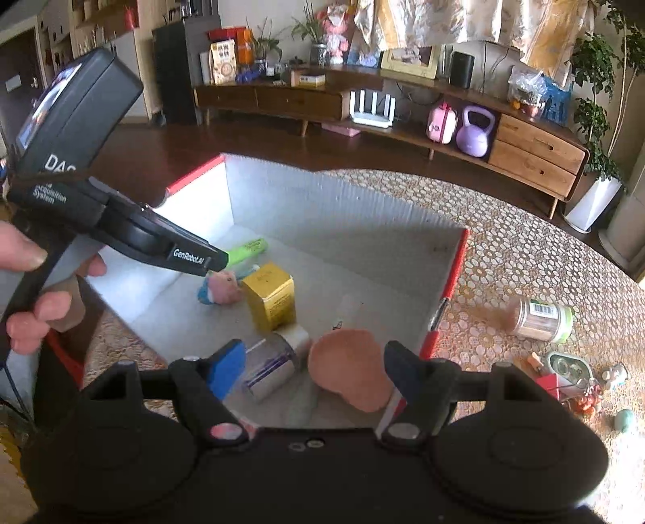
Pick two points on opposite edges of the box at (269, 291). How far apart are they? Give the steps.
Physical size ~ 5.3 cm
Edges: (261, 266), (281, 325)
Apparent size = sqrt((281 - 261)**2 + (325 - 266)**2) = 62 px
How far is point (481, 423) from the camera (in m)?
0.054
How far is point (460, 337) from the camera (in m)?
0.284
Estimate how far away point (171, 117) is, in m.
2.082
